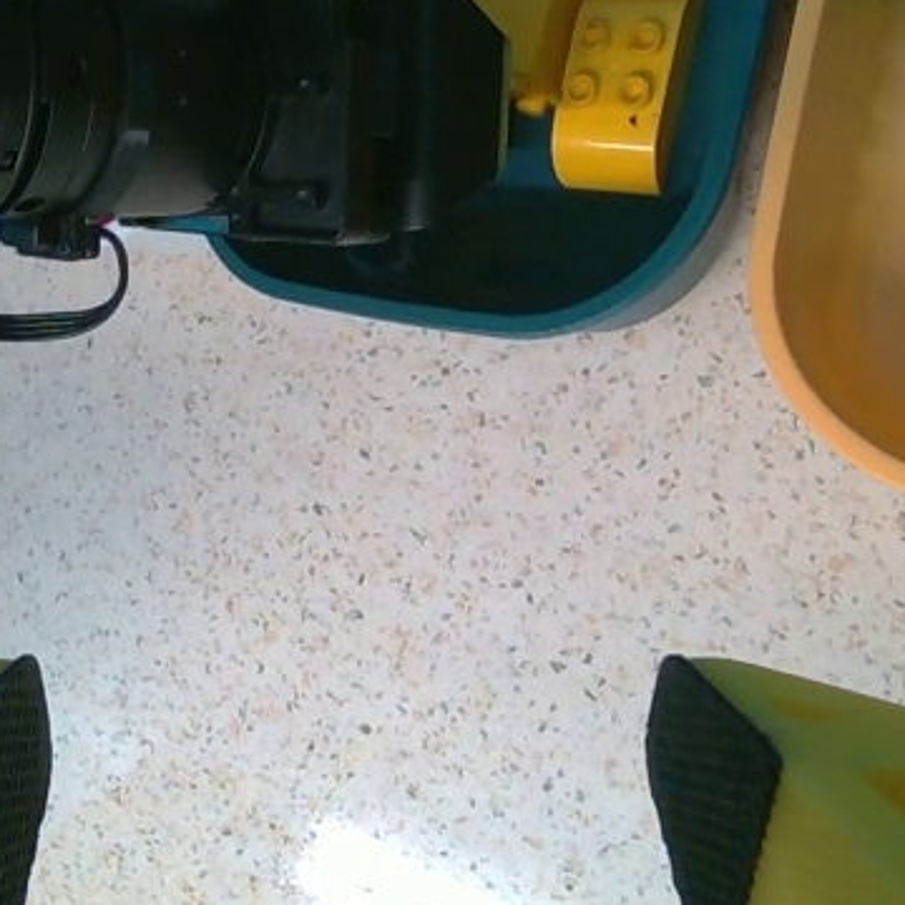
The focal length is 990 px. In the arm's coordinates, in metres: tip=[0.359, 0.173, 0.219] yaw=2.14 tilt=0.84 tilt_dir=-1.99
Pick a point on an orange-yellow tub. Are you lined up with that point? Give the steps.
Orange-yellow tub: pixel (833, 335)
Where the gripper would land if lowered vertically: (752, 606)
Gap right in the picture ≈ 0.029 m
Gap up in the picture ≈ 0.068 m
Picture right, in the arm's axes = (cos(yaw), sin(yaw)) = (cos(2.14), sin(2.14)) = (-0.539, 0.842)
Picture up, in the arm's axes = (-sin(yaw), cos(yaw)) = (-0.842, -0.539)
Move = gap right × picture right + gap up × picture up = 0.029 × (-0.539, 0.842) + 0.068 × (-0.842, -0.539) = (-0.073, -0.012) m
New position = tip + move = (0.359, 0.173) + (-0.073, -0.012) = (0.286, 0.161) m
Distance to move = √((-0.073)² + (-0.012)²) = 0.074 m
Lined up (within 0.02 m)? 0.074 ≥ 0.02, so no
